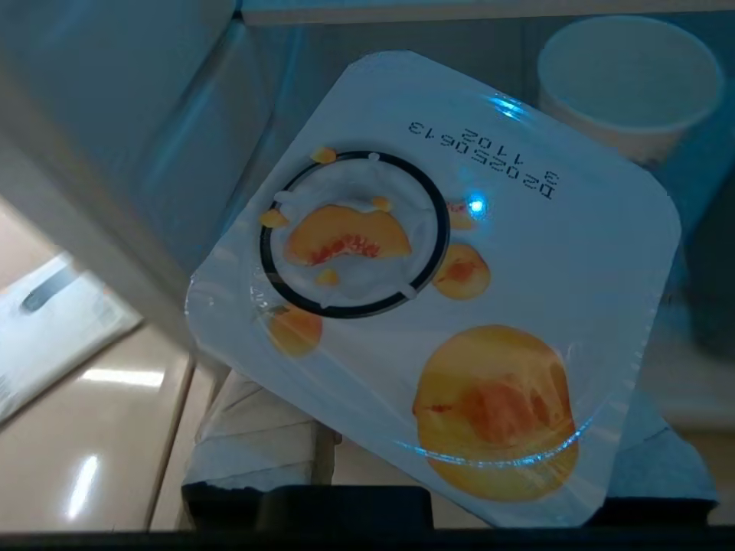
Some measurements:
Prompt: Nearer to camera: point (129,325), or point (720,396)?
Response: point (720,396)

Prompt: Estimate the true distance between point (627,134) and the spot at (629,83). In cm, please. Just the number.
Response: 2.3

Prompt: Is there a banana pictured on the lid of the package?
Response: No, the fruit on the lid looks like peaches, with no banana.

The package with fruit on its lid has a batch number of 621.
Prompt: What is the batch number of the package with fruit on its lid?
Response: Batch number 621.

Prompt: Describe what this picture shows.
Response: A white package lid printed with orange-yellow fruit and a dark ring is seen up close, with a pale round container behind it and a shiny tiled surface at the lower left.

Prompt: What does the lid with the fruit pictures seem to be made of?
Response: It seems to be made of thin, shiny foil or plastic film.

